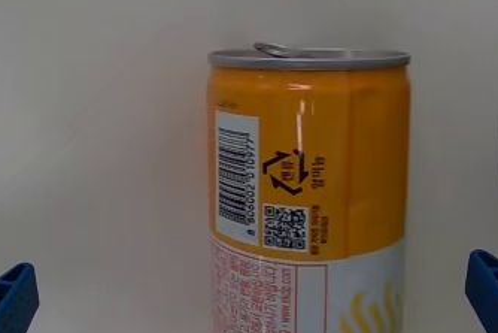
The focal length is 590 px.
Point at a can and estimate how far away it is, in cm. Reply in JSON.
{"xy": [307, 181], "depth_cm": 13.0}
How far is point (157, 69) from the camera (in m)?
0.169
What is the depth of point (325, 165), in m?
0.130
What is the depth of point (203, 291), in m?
0.183
